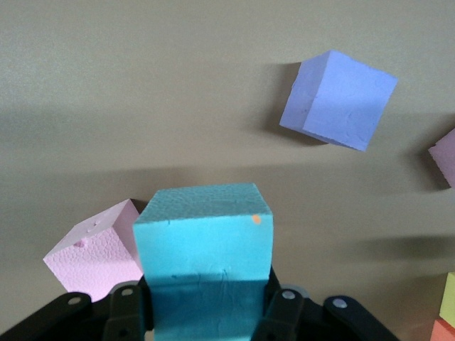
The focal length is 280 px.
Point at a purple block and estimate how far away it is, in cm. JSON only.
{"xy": [338, 99], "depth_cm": 21.0}
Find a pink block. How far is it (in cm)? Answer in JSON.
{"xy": [97, 253], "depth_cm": 21.5}
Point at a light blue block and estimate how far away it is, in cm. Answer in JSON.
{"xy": [203, 234], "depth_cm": 11.5}
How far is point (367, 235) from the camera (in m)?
0.314
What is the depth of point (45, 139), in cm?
24.8
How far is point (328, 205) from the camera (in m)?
0.298
